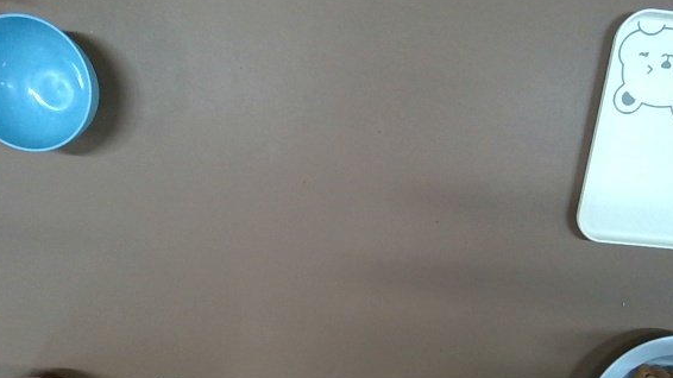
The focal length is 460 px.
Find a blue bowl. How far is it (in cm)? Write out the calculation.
Position in the image: (31, 87)
Edges: (31, 16), (31, 150)
Size in the image = 150 - 16 = 134 px
Real size ≈ 13.7 cm
Distance from the camera = focal length * real size / size in the image = 460 * 13.7 / 134 = 47.0 cm
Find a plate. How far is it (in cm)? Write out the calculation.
Position in the image: (655, 174)
Edges: (649, 246), (670, 12)
Size in the image = sqrt((670 - 649)^2 + (246 - 12)^2) = 235 px
Real size ≈ 27.2 cm
Distance from the camera = focal length * real size / size in the image = 460 * 27.2 / 235 = 53.2 cm
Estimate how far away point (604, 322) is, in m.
0.600
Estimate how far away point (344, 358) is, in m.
0.601
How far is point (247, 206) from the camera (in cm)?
55.4
